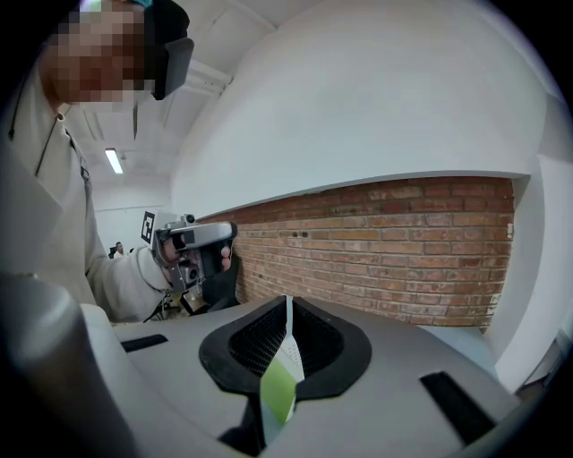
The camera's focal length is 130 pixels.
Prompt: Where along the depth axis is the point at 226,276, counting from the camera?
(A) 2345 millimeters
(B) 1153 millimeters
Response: B

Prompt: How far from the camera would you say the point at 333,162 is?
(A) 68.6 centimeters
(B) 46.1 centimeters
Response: B

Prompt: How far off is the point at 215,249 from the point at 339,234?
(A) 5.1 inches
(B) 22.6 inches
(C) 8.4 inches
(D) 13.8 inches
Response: B

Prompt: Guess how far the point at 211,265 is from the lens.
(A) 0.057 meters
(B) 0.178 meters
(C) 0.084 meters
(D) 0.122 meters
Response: B

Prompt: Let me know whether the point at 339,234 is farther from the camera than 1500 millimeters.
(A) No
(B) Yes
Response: A

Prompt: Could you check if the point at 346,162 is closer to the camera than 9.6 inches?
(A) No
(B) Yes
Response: A

